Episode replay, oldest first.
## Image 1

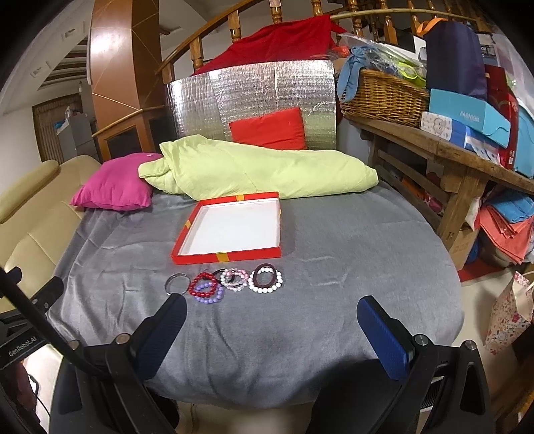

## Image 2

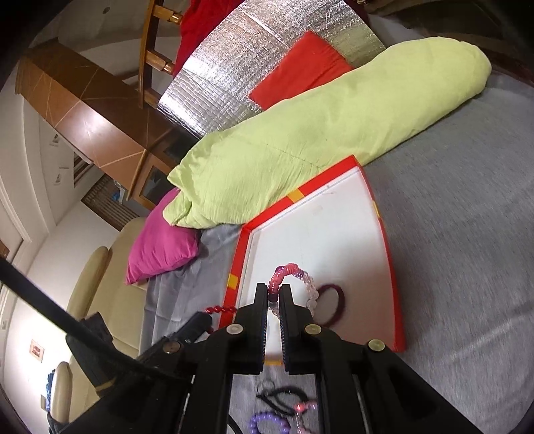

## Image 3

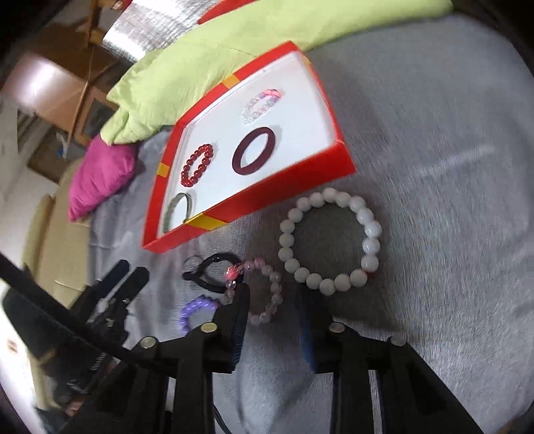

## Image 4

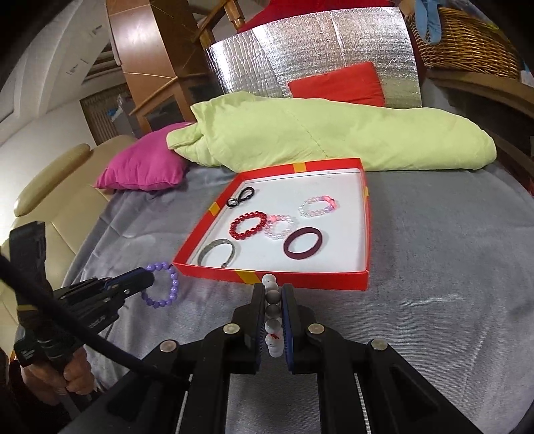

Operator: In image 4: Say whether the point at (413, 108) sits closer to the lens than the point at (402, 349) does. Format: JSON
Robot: {"estimate": false}
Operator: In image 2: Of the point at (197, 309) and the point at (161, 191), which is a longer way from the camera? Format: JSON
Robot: {"estimate": "point at (161, 191)"}
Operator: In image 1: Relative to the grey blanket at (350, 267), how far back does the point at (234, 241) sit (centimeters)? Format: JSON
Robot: {"estimate_cm": 10.1}
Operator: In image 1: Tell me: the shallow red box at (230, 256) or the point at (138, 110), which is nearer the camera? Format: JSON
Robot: {"estimate": "shallow red box at (230, 256)"}
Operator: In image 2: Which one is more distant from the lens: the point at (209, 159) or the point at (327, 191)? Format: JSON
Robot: {"estimate": "point at (209, 159)"}
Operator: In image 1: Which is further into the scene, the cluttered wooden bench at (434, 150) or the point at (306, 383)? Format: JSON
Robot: {"estimate": "cluttered wooden bench at (434, 150)"}
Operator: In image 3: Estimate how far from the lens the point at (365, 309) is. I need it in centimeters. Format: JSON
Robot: {"estimate_cm": 9.6}
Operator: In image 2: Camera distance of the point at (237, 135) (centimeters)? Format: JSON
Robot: {"estimate_cm": 39.9}
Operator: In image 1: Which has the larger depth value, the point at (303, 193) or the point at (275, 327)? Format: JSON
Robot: {"estimate": "point at (303, 193)"}
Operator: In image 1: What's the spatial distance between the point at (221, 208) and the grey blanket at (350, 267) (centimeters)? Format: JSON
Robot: {"estimate_cm": 43.1}
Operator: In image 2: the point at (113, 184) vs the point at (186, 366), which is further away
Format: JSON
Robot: {"estimate": "point at (113, 184)"}
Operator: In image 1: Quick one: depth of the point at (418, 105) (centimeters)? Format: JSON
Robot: {"estimate_cm": 53.9}
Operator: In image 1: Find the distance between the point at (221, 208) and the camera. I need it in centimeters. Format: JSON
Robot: {"estimate_cm": 64.0}
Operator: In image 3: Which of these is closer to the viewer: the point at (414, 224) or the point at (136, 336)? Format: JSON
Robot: {"estimate": "point at (414, 224)"}
